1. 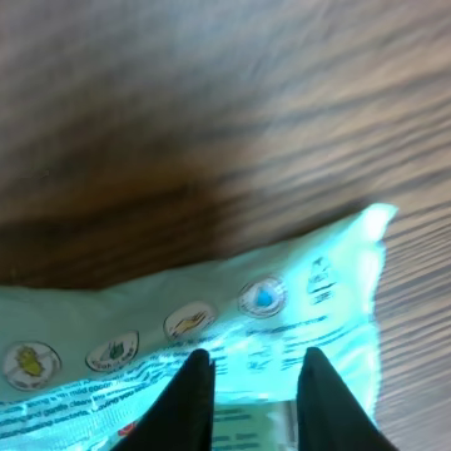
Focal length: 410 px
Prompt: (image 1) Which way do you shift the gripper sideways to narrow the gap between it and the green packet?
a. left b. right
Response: a. left

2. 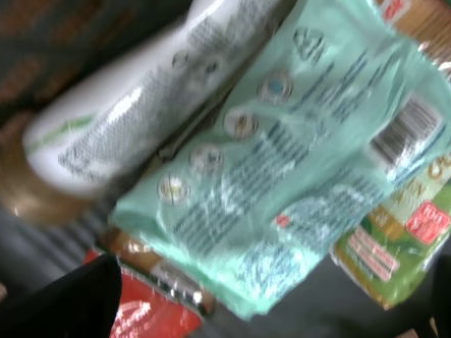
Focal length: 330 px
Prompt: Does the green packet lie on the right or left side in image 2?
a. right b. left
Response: a. right

